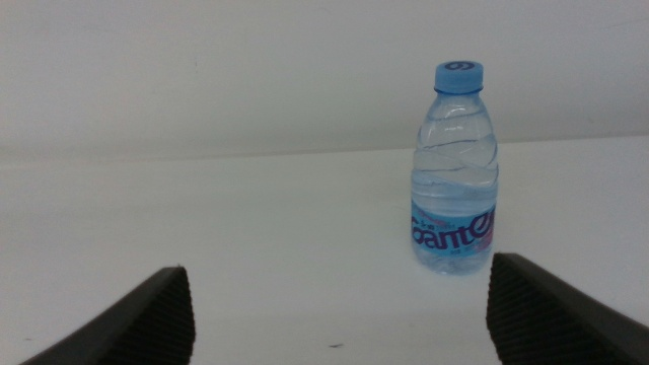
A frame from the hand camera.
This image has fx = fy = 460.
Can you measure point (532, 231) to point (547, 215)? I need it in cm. ~3.5 centimeters.
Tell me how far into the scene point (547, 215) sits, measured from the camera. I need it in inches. ~17.7 inches.
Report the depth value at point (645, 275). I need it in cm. ~37.0 centimeters.
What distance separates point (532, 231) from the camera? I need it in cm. ~42.8 centimeters.
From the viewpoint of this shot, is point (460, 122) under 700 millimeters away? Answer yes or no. Yes.
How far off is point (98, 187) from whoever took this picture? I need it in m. ~0.570 meters.
